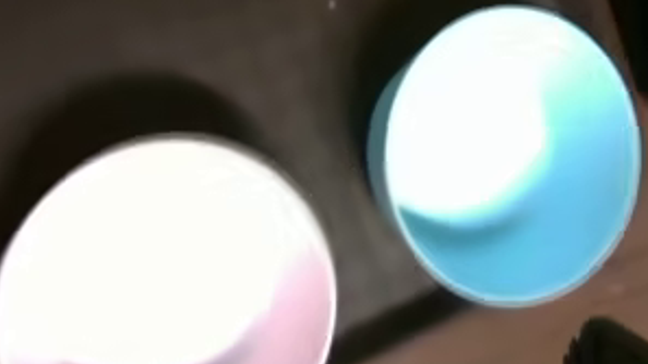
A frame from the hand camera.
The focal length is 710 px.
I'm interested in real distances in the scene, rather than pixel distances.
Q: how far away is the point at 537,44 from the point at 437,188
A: Approx. 78 mm.
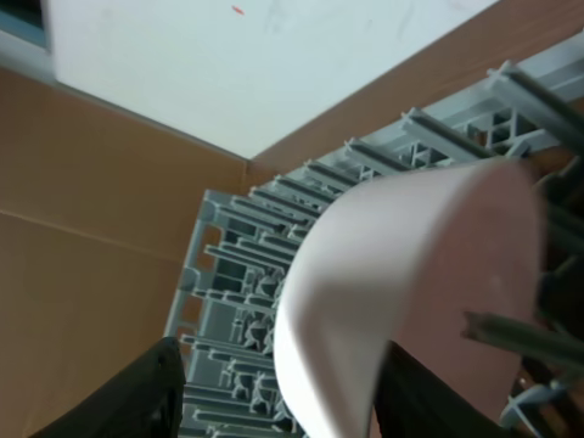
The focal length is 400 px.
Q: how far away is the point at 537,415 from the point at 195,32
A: Approx. 454 mm.
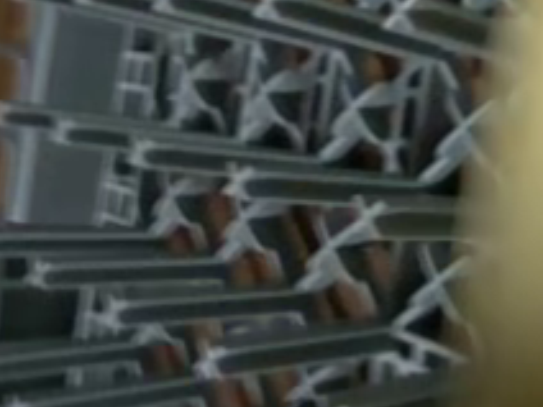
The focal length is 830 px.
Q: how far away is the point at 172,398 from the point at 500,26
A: Approx. 242 mm.
